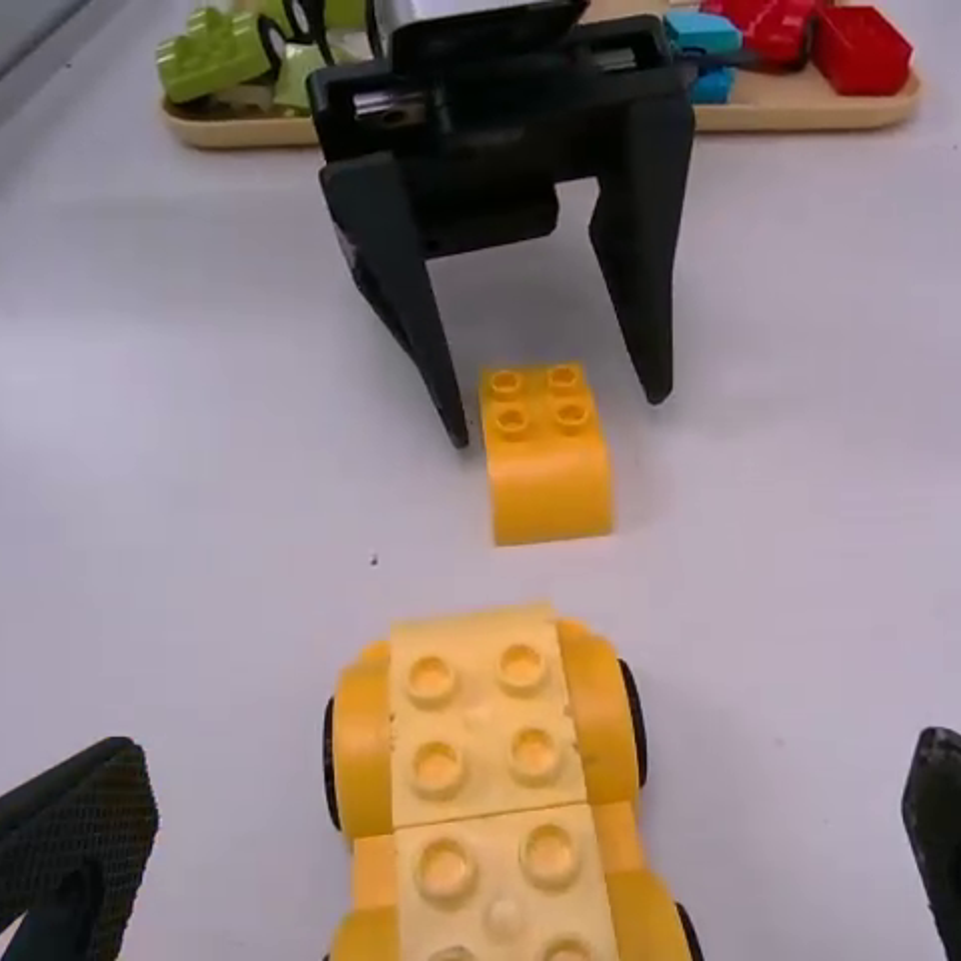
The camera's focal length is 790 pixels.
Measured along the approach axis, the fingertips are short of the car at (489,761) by 1.1 inches.
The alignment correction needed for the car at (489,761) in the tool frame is 0.2 inches to the left and 1.0 inches down.
